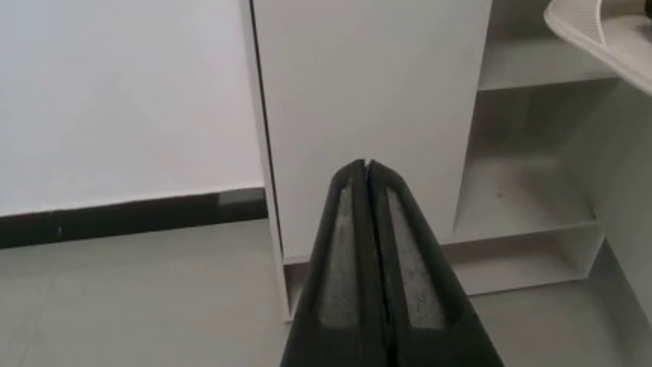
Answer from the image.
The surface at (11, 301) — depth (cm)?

roughly 72.4 centimeters

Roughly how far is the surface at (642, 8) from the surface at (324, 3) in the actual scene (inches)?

roughly 9.6 inches

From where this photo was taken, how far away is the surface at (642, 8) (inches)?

roughly 14.2 inches

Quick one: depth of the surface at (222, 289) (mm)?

roughly 734 millimeters

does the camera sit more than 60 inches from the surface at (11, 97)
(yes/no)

no

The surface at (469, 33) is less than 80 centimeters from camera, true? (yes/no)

yes

